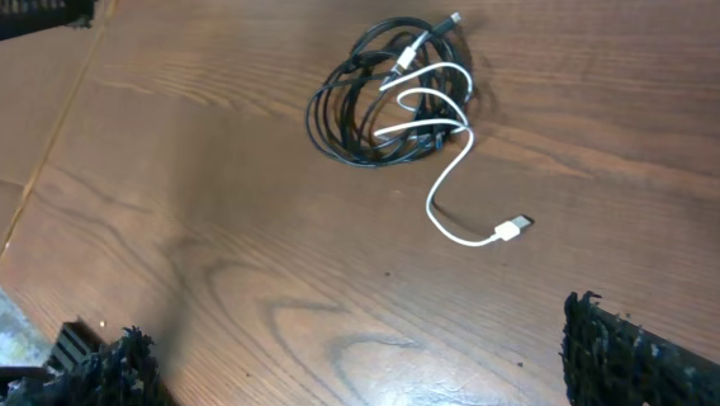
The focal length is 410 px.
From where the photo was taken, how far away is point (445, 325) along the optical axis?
14.18 inches

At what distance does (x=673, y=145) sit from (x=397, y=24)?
29.1 centimetres

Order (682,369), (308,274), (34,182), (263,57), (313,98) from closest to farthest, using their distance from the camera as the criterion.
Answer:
(682,369)
(308,274)
(313,98)
(263,57)
(34,182)

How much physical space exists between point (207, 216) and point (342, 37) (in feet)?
0.951

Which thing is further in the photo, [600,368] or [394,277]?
[394,277]

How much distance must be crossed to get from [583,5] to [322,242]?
334 millimetres

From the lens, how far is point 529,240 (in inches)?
13.64

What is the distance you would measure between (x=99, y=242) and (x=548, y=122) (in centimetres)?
66.7

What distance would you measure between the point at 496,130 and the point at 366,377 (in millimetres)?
258

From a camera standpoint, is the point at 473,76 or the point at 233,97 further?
the point at 233,97

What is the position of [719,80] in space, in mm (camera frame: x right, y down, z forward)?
(266, -91, 314)

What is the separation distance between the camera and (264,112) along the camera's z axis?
1.775ft

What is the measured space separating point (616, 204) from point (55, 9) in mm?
408

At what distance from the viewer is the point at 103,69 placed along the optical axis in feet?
2.647

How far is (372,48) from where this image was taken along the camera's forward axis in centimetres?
48.1

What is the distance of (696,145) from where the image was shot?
0.310 meters

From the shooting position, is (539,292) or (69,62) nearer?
(539,292)

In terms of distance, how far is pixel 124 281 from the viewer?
593 mm

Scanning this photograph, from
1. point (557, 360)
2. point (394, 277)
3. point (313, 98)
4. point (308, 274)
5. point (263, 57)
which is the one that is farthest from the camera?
point (263, 57)

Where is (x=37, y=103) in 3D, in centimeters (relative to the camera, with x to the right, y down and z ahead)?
(-65.7, -20.3, 80.5)

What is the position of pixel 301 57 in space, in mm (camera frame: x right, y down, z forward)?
(-77, -189, 535)

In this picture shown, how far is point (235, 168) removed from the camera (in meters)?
0.540

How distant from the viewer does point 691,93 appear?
32.0cm
